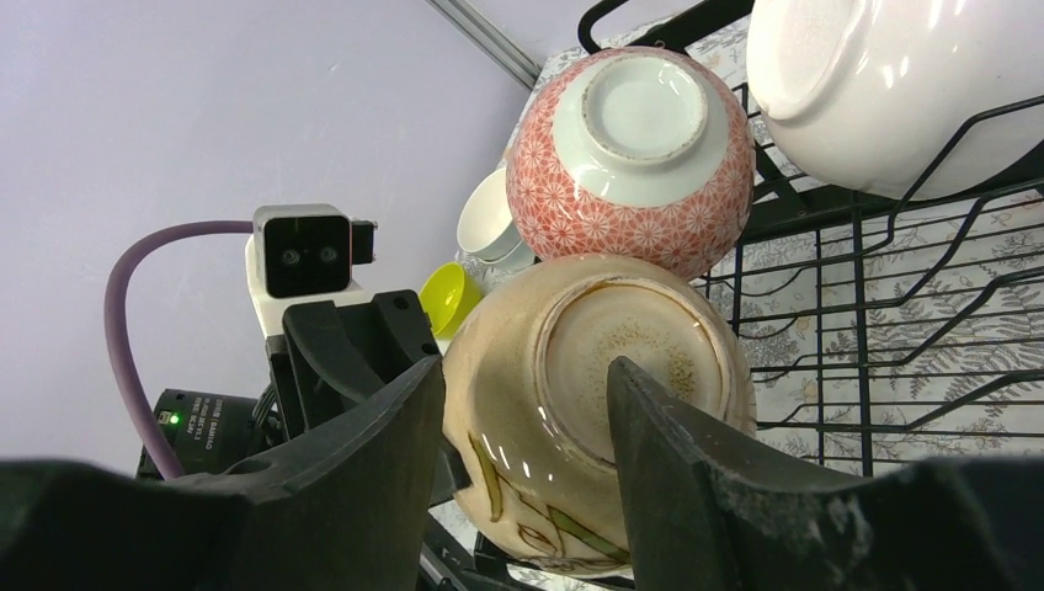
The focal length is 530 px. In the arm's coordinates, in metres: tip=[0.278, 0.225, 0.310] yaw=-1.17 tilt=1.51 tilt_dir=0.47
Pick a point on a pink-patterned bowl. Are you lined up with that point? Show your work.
Pink-patterned bowl: pixel (628, 161)
Spot straight below the gripper: (539, 374)
Error right in the image ≈ 0.027 m
Error up in the image ≈ 0.084 m
Image right, in the arm's axes = (cos(yaw), sin(yaw)) = (cos(-1.17), sin(-1.17)) = (0.390, -0.921)
Image up, in the arm's axes = (-sin(yaw), cos(yaw)) = (0.921, 0.390)
Move = error right · image right + error up · image up = 0.027 · (0.390, -0.921) + 0.084 · (0.921, 0.390) = (0.088, 0.008) m
Goal = tip + move = (0.278, 0.225) + (0.088, 0.008) = (0.366, 0.233) m
Length of the move = √(0.088² + 0.008²) = 0.088 m
Lined up (within 0.02 m)? 0.088 ≥ 0.02, so no
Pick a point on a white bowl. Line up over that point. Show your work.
White bowl: pixel (887, 86)
Spot straight below the gripper: (539, 374)
Error right in the image ≈ 0.104 m
Error up in the image ≈ 0.061 m
Image right, in the arm's axes = (cos(yaw), sin(yaw)) = (cos(-1.17), sin(-1.17)) = (0.390, -0.921)
Image up, in the arm's axes = (-sin(yaw), cos(yaw)) = (0.921, 0.390)
Move = error right · image right + error up · image up = 0.104 · (0.390, -0.921) + 0.061 · (0.921, 0.390) = (0.097, -0.072) m
Goal = tip + move = (0.278, 0.225) + (0.097, -0.072) = (0.375, 0.153) m
Length of the move = √(0.097² + (-0.072)²) = 0.121 m
Lined up before the move (within 0.02 m)? 0.121 ≥ 0.02, so no
